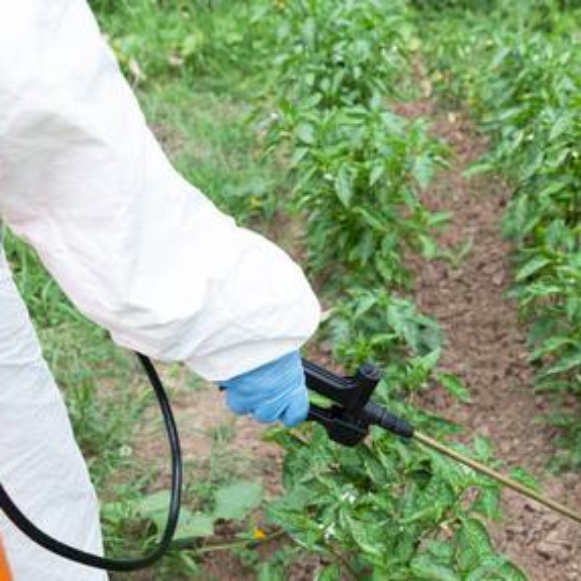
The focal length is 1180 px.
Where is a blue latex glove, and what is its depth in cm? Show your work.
Position in the image: (272, 391)
Endpoints: (225, 397), (306, 389)
Apparent size = √((306 - 225)² + (397 - 389)²) = 81 px
Actual size ≈ 8.7 cm
Distance = focal length · actual size / apparent size = 1180 · 8.7 / 81 = 126.7 cm
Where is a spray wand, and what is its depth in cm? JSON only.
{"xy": [369, 413], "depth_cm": 140.1}
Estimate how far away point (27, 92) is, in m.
1.00
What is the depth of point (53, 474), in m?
1.28
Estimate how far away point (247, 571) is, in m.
1.93
